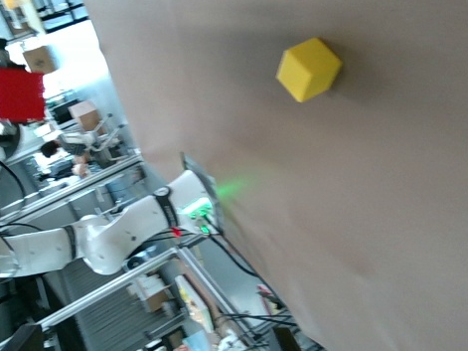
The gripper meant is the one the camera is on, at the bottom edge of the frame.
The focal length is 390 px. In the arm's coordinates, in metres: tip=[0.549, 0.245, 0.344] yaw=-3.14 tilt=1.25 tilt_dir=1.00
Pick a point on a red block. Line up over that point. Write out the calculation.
Red block: at (10, 91)
Where the gripper would land: right of the image
Offset right in the image ≈ -0.308 m
Offset up in the image ≈ -0.112 m
Image right, in the arm's axes = (cos(yaw), sin(yaw)) = (cos(-3.14), sin(-3.14)) = (-1.000, -0.002)
Image up, in the arm's axes = (-sin(yaw), cos(yaw)) = (0.002, -1.000)
Move = offset right × image right + offset up × image up = -0.308 × (-1.000, -0.002) + (-0.112) × (0.002, -1.000) = (0.308, 0.113) m
New position = tip + move = (0.549, 0.245) + (0.308, 0.113) = (0.857, 0.358) m
Distance to move = √(0.308² + 0.113²) = 0.328 m
Already lined up (within 0.02 m)? 0.328 ≥ 0.02, so no
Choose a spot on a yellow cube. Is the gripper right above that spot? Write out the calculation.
Yellow cube: at (310, 67)
Where the gripper would land: right of the image
Offset right in the image ≈ -0.198 m
Offset up in the image ≈ -0.145 m
Image right, in the arm's axes = (cos(yaw), sin(yaw)) = (cos(-3.14), sin(-3.14)) = (-1.000, -0.002)
Image up, in the arm's axes = (-sin(yaw), cos(yaw)) = (0.002, -1.000)
Move = offset right × image right + offset up × image up = -0.198 × (-1.000, -0.002) + (-0.145) × (0.002, -1.000) = (0.198, 0.145) m
New position = tip + move = (0.549, 0.245) + (0.198, 0.145) = (0.747, 0.390) m
Distance to move = √(0.198² + 0.145²) = 0.245 m
Lined up (within 0.02 m)? 0.245 ≥ 0.02, so no
